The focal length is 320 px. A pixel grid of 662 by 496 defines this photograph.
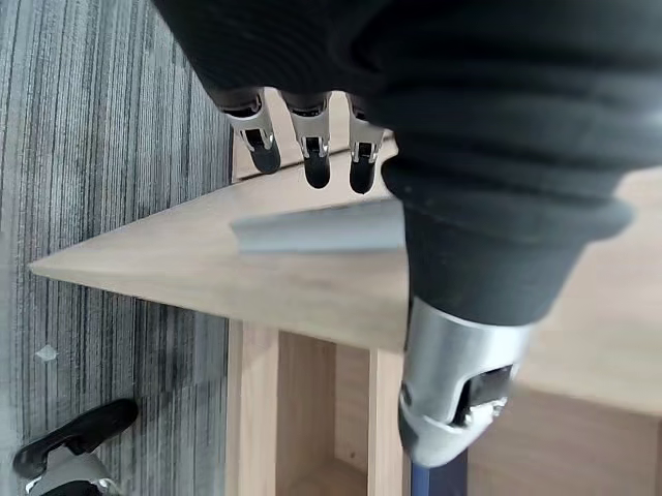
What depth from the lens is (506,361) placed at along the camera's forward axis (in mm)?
80

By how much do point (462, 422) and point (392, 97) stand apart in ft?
0.28

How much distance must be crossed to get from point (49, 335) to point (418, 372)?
0.69 meters

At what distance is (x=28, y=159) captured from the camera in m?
0.52

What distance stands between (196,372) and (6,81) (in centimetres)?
61.9

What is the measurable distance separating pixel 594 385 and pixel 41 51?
0.82 meters

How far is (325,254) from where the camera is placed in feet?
0.47

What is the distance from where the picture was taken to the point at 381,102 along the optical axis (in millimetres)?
61

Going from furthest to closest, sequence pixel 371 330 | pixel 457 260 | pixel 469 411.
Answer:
1. pixel 371 330
2. pixel 469 411
3. pixel 457 260

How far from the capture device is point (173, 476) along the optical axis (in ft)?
2.29

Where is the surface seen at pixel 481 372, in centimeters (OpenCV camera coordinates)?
(3.7, 2.8, 8.4)

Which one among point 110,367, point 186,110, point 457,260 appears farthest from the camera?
point 186,110

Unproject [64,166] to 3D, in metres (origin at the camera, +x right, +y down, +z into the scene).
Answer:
(-0.472, -0.171, 0.560)

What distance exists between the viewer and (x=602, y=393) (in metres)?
0.08

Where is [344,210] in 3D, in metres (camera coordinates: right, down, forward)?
(0.003, -0.027, 0.155)

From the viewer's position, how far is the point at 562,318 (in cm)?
10.0

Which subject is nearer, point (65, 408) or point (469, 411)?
point (469, 411)

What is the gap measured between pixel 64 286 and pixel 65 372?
149 mm

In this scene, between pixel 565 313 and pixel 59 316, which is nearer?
pixel 565 313

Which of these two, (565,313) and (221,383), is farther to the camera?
(221,383)

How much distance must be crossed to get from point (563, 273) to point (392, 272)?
0.06m

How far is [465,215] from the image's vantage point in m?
0.06

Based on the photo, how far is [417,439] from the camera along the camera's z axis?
0.10 meters
